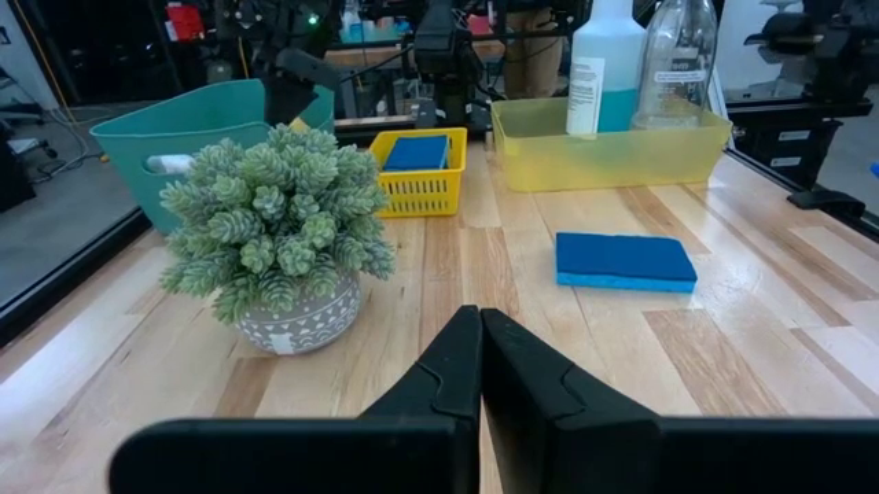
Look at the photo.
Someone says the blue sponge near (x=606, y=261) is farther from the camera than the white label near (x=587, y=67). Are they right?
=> no
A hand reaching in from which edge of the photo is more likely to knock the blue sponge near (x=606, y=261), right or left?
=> right
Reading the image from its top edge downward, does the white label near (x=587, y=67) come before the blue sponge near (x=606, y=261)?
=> yes
